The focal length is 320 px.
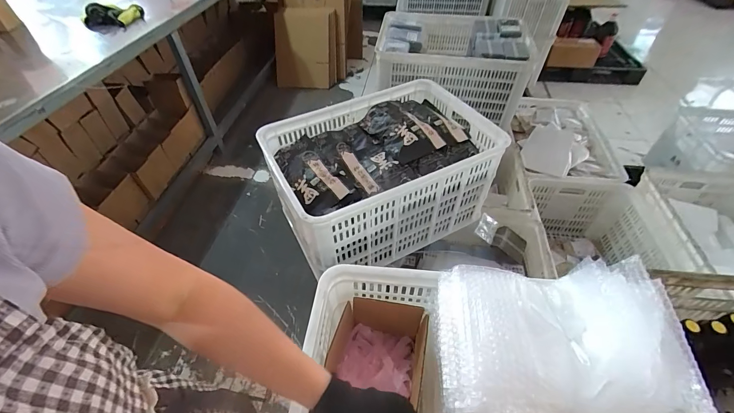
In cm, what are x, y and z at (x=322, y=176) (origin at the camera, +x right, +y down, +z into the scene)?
(-12.7, -8.7, 92.1)

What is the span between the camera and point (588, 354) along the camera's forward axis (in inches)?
18.29

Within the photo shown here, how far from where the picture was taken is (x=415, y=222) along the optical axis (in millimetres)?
933

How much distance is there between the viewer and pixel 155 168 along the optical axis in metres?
1.537

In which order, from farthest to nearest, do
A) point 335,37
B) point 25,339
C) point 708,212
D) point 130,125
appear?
point 335,37 → point 130,125 → point 708,212 → point 25,339

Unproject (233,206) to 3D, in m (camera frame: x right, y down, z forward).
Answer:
(-0.727, -0.001, 1.763)

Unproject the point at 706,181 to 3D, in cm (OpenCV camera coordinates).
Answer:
(141.1, -10.2, 134.0)

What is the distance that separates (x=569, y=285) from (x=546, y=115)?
1475 mm

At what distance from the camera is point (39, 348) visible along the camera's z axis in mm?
169

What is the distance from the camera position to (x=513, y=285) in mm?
550

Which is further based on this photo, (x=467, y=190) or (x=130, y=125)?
(x=130, y=125)

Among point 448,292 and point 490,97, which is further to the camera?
point 490,97

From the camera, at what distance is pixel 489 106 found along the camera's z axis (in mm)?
1421

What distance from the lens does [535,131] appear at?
1.529m

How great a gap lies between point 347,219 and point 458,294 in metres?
0.306

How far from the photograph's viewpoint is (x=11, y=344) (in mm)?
157

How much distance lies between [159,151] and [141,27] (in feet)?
1.739

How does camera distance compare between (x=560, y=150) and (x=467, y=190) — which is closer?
(x=467, y=190)

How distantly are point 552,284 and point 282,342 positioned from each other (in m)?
0.474

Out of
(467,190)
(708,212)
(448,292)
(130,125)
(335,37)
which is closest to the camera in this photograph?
(448,292)

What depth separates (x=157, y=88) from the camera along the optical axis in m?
1.611

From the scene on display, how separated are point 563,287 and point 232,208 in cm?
161.5

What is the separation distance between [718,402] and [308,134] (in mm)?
1246
